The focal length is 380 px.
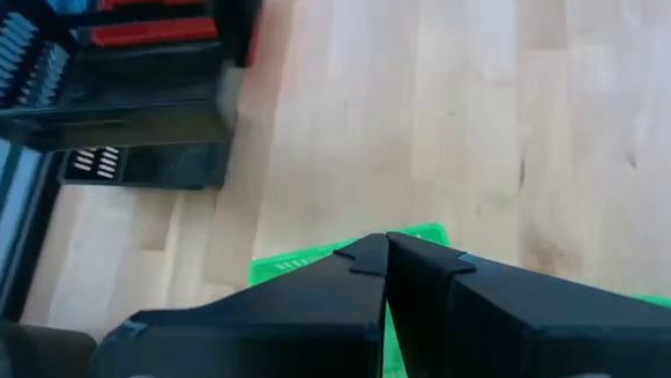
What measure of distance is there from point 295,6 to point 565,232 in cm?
33.2

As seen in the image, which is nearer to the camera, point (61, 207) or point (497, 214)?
point (497, 214)

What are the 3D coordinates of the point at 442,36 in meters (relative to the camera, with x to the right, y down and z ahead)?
(0.101, -0.143, 0.347)

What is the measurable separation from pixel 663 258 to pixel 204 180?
370 mm

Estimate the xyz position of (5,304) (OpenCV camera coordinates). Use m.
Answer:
(-0.322, 0.113, 0.371)

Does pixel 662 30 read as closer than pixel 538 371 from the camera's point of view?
No

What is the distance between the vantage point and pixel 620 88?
0.989 ft

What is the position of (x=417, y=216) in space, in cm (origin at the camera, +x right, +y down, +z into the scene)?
(6.7, 2.3, 30.6)

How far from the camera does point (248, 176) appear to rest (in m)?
0.346

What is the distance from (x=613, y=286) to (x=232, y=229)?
0.305 metres

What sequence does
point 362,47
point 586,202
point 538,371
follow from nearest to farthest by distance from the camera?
point 538,371, point 586,202, point 362,47

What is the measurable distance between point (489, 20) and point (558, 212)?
187mm

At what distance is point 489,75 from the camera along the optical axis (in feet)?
1.073

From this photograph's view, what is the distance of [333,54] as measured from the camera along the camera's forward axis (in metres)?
0.364

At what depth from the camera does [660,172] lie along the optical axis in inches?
10.96

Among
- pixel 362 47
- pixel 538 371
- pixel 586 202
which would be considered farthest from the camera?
pixel 362 47

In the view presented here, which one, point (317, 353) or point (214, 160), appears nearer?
point (317, 353)

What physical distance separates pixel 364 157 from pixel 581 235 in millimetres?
182

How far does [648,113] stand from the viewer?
29.2cm

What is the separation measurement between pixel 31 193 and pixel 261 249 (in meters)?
0.284

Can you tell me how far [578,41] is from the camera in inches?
12.59

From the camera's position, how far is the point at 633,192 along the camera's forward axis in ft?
0.913

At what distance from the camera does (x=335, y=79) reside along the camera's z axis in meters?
0.356
